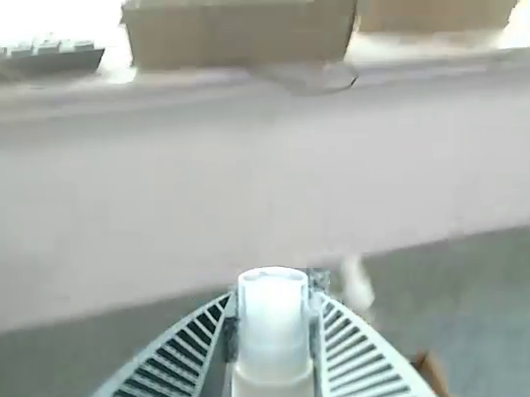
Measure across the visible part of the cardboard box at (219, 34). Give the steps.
Physical size ~ 17.9 cm
Opposite edges: (128, 34), (350, 34)
Apparent size = 350 - 128 = 222 px
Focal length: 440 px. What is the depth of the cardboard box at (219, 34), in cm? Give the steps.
Distance from the camera = focal length * physical size / apparent size = 440 * 17.9 / 222 = 35.5 cm
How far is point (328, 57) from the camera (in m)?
0.383
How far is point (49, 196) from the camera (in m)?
0.440
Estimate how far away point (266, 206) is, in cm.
51.9
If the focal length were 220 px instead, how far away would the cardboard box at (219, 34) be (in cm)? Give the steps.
Distance from the camera = focal length * physical size / apparent size = 220 * 17.9 / 222 = 17.7 cm
